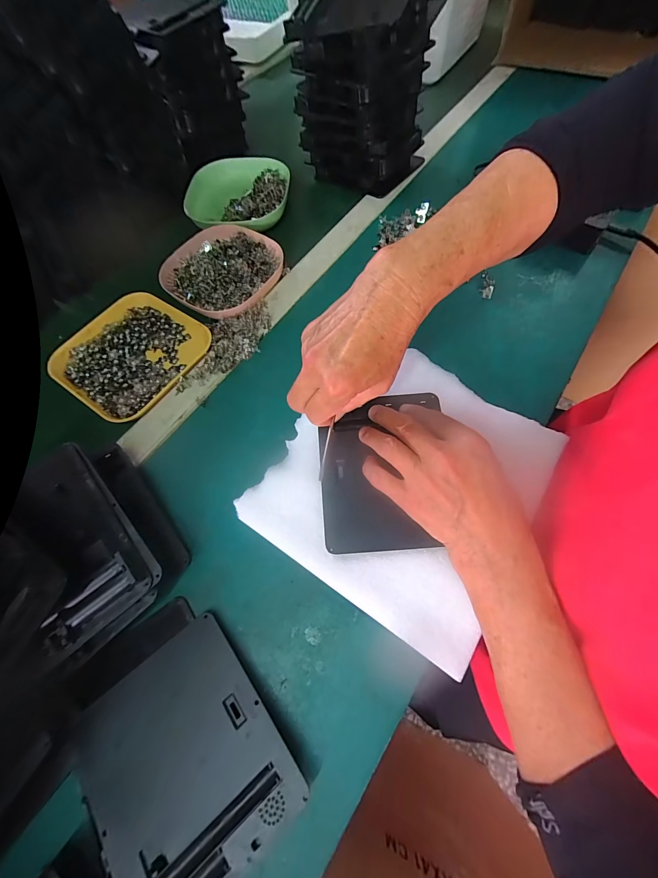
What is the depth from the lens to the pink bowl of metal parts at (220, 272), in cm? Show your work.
Edges: (158, 272), (282, 272)
Actual span parallel to the image plane ~ 15.4 cm
Span in the image = 282 - 158 = 124 px
Focal length ~ 330 px
Depth = focal length * actual span / span in the image = 330 * 15.4 / 124 = 41.0 cm
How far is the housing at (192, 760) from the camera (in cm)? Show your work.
Edges: (132, 668), (244, 873)
Actual span parallel to the image plane ~ 15.5 cm
Span in the image = sqrt((244 - 132)**2 + (873 - 668)**2) = 234 px
Depth = focal length * actual span / span in the image = 330 * 15.5 / 234 = 21.9 cm
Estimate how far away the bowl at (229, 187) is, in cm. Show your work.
Edges: (185, 194), (287, 194)
Actual span parallel to the image plane ~ 14.9 cm
Span in the image = 287 - 185 = 102 px
Depth = focal length * actual span / span in the image = 330 * 14.9 / 102 = 48.2 cm
